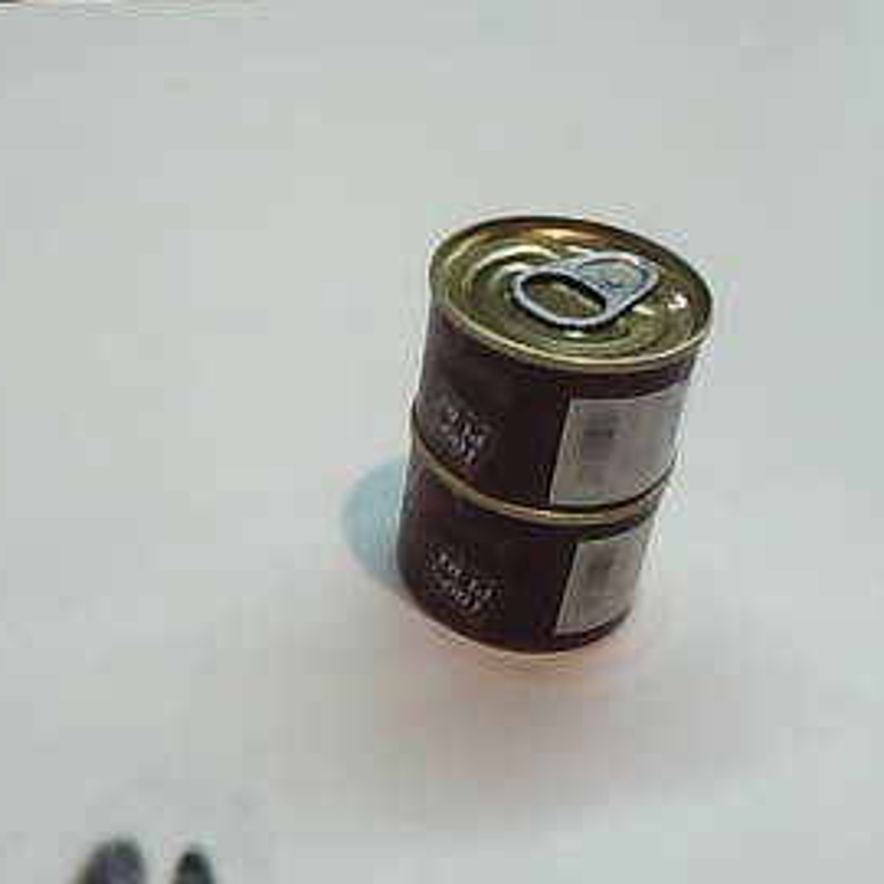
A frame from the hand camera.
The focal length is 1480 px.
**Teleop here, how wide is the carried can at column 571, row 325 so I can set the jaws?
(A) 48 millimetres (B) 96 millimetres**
A

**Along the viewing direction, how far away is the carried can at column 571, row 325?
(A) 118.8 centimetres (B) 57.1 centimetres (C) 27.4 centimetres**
C

